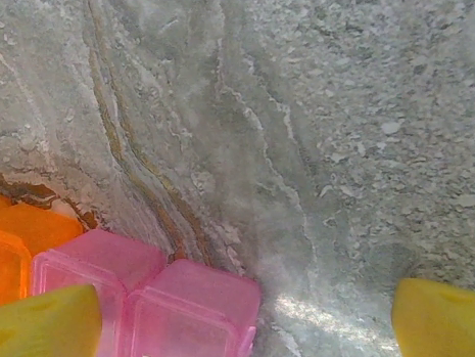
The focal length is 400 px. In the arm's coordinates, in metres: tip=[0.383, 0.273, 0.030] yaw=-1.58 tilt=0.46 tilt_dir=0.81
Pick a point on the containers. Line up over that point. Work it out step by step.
Containers: pixel (185, 313)
Spot straight below the gripper: (246, 300)
Error right in the picture ≈ -0.012 m
Error up in the picture ≈ -0.001 m
Picture right, in the arm's axes = (cos(yaw), sin(yaw)) = (cos(-1.58), sin(-1.58)) = (-0.009, -1.000)
Picture up, in the arm's axes = (-sin(yaw), cos(yaw)) = (1.000, -0.009)
Move = error right × picture right + error up × picture up = -0.012 × (-0.009, -1.000) + (-0.001) × (1.000, -0.009) = (-0.001, 0.012) m
Target = tip + move = (0.383, 0.273) + (-0.001, 0.012) = (0.382, 0.285) m
Distance to move = √((-0.001)² + 0.012²) = 0.012 m
Lined up before the move (within 0.02 m)? 0.012 < 0.02, so yes
